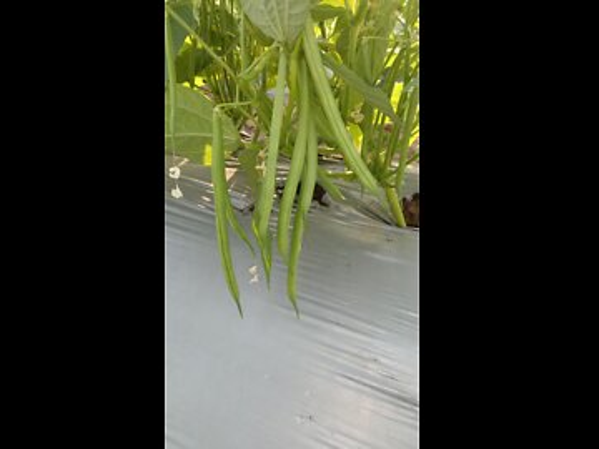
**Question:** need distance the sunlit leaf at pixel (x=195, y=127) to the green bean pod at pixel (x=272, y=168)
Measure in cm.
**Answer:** Around 10.6 centimetres

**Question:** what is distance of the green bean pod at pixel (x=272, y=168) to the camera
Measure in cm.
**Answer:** Around 76.0 centimetres

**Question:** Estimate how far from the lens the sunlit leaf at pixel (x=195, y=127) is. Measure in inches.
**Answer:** Around 33.2 inches

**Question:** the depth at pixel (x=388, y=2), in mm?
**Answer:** Around 822 millimetres

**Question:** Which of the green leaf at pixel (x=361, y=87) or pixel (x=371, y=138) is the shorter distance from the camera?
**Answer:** The green leaf at pixel (x=361, y=87)

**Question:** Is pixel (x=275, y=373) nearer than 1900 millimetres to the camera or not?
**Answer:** Yes

